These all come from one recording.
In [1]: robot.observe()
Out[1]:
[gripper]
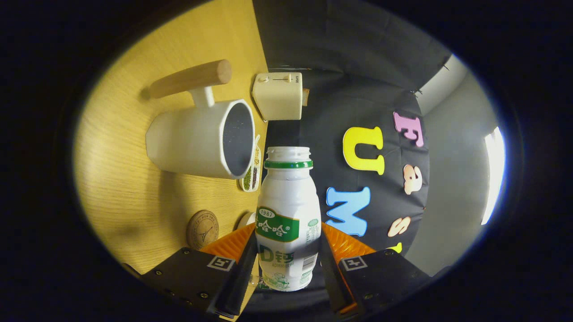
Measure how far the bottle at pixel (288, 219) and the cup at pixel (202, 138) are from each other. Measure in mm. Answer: 82 millimetres
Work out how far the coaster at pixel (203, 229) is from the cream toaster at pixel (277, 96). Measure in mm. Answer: 412 millimetres
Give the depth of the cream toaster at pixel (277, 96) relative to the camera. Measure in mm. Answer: 385 millimetres
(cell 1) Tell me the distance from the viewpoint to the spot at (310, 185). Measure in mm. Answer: 106 millimetres
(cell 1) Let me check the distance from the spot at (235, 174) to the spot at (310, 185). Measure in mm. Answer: 54 millimetres
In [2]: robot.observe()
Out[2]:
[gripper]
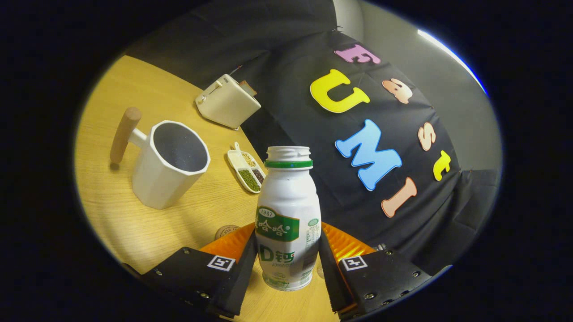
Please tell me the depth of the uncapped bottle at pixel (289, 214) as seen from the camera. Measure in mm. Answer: 94 millimetres
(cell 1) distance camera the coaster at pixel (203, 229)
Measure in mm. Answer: 158 millimetres
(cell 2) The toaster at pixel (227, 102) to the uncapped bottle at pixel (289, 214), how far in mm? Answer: 431 millimetres
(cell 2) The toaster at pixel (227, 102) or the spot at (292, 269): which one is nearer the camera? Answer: the spot at (292, 269)
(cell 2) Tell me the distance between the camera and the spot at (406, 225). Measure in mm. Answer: 631 millimetres
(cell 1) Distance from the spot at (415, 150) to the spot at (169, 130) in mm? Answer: 1172 millimetres
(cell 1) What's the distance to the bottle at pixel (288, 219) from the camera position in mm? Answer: 94 millimetres
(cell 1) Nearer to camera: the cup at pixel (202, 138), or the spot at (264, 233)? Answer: the cup at pixel (202, 138)
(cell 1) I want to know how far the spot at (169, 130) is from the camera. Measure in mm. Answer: 76 millimetres
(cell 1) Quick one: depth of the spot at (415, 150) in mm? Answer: 736 millimetres
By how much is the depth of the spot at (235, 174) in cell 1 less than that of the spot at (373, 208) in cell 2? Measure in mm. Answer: 575 millimetres
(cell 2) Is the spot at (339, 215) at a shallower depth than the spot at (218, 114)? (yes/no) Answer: no
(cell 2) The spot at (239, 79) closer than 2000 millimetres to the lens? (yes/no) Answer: yes
